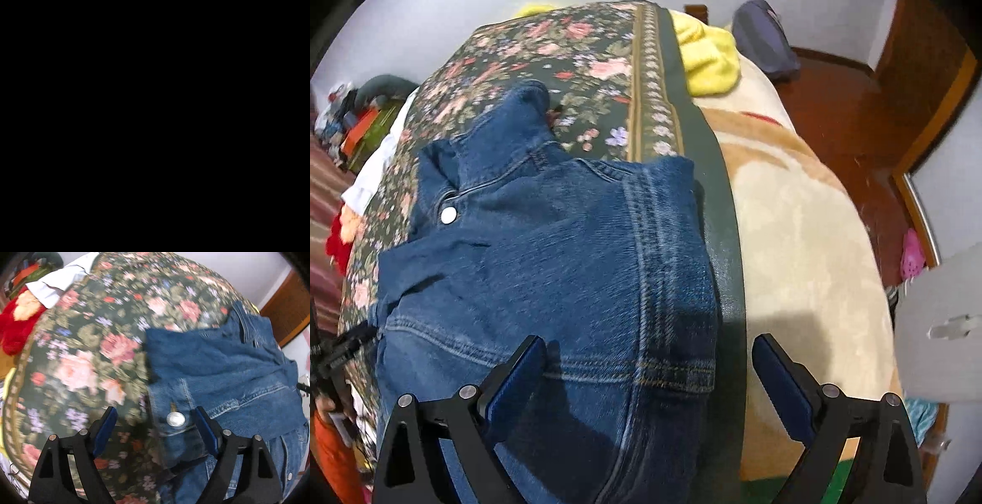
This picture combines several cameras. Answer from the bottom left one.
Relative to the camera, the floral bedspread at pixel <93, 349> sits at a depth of 15.3 cm.
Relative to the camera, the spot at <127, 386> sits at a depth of 16.7 cm.
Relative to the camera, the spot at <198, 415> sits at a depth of 9.8 cm.
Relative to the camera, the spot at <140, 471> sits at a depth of 13.6 cm.
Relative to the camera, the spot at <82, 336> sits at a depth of 14.8 cm.
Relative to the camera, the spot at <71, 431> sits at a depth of 10.1 cm.
